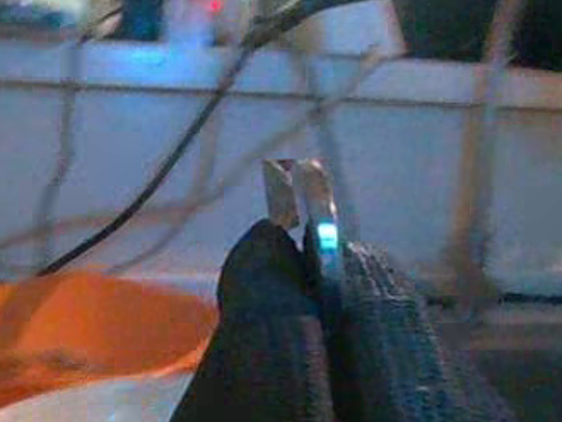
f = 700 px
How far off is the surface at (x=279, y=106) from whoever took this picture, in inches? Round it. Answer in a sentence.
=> Seen from the camera, the surface at (x=279, y=106) lies at a depth of 24 in.
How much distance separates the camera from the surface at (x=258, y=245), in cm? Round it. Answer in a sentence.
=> The surface at (x=258, y=245) is at a depth of 9 cm.
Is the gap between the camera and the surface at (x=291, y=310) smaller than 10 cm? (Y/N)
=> Y
